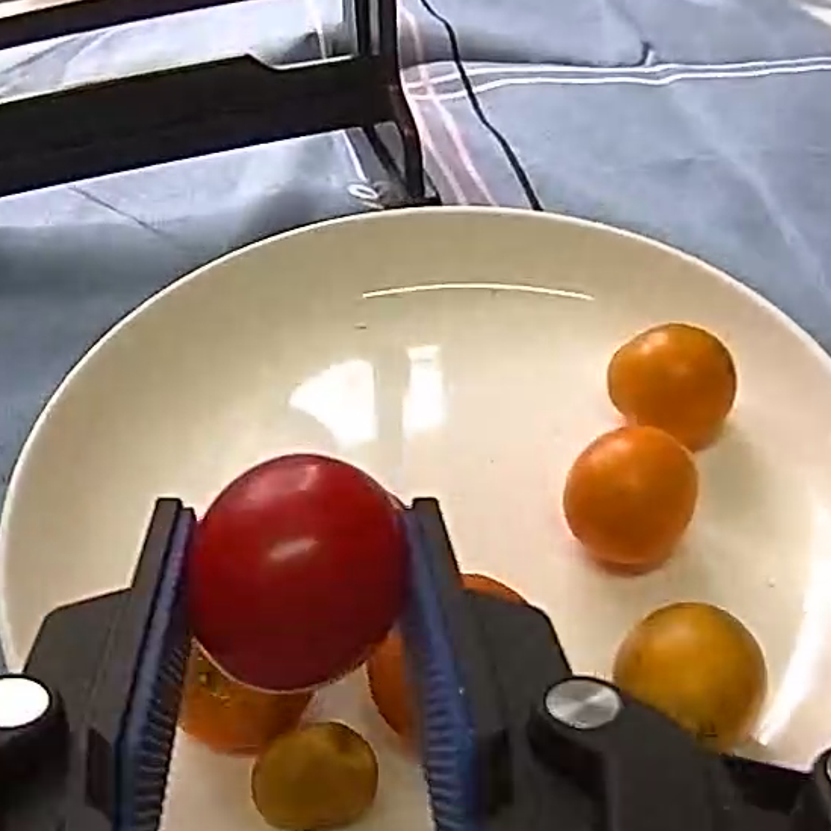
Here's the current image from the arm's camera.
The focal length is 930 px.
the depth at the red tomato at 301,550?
10.4 cm.

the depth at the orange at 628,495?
22.9 cm.

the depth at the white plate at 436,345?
31.9 cm.

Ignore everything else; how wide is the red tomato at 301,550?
2.6 cm.

